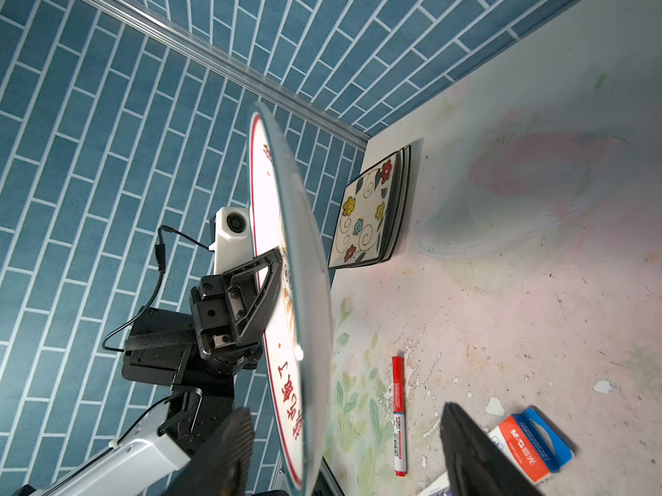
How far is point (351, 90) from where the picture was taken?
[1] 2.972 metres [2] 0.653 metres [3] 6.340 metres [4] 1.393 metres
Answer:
2
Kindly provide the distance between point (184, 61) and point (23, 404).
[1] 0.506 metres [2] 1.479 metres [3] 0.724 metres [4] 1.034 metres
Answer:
3
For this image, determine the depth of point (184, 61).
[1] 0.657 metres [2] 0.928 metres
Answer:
1
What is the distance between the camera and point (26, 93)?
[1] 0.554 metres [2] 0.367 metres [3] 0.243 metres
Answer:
1
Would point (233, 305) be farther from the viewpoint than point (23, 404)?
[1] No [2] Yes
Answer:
1
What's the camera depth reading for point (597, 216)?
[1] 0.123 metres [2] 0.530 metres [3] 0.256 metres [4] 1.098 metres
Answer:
3
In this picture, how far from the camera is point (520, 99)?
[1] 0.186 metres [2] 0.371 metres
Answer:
2
